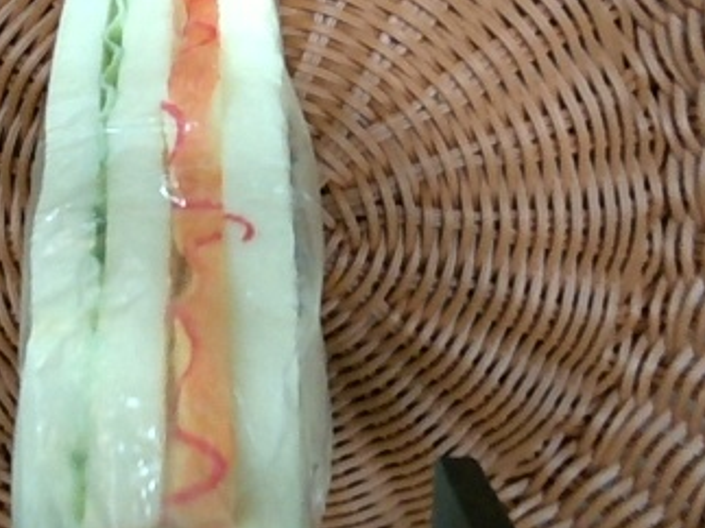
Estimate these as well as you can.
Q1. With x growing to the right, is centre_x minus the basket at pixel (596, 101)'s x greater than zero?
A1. No

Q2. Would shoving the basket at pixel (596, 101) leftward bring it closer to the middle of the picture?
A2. Yes

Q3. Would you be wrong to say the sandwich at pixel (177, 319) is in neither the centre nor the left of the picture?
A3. Yes

